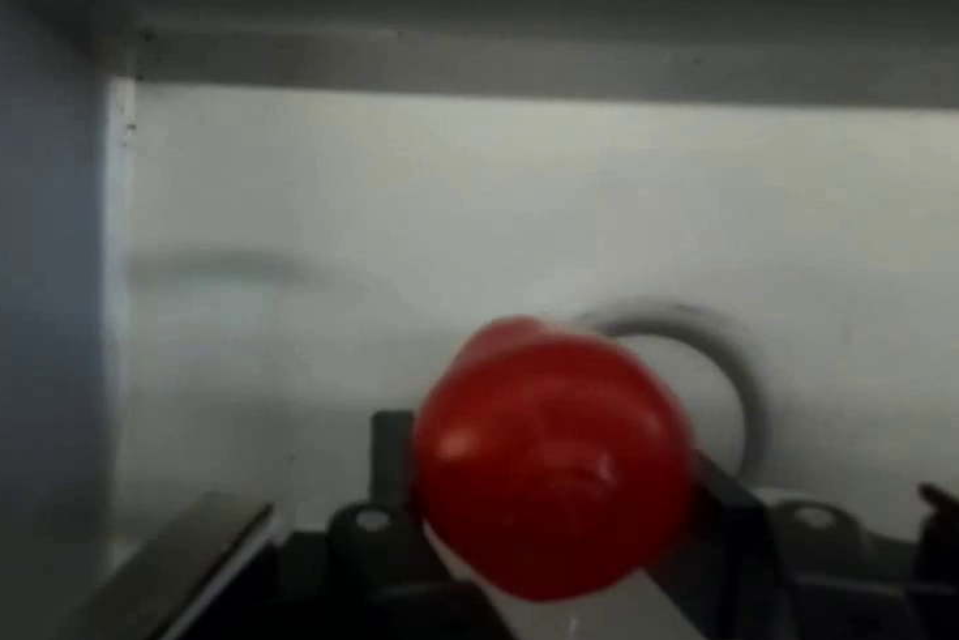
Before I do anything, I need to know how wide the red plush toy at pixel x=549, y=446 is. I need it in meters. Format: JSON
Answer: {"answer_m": 0.040}
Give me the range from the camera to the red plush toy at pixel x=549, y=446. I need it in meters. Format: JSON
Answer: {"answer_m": 0.129}
